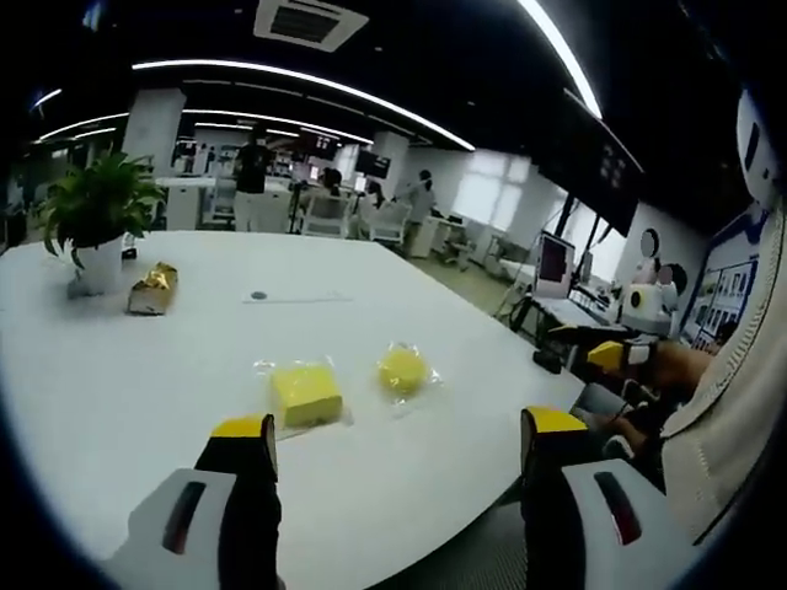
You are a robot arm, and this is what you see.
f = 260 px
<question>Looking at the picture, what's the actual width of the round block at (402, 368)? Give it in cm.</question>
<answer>8.1 cm or so.</answer>
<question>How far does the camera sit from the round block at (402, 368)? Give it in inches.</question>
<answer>16.7 in.</answer>
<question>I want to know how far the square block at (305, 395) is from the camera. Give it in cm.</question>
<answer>Around 30.5 cm.</answer>
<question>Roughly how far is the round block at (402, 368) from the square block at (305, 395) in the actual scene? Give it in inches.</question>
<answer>Around 6.9 in, point to point.</answer>
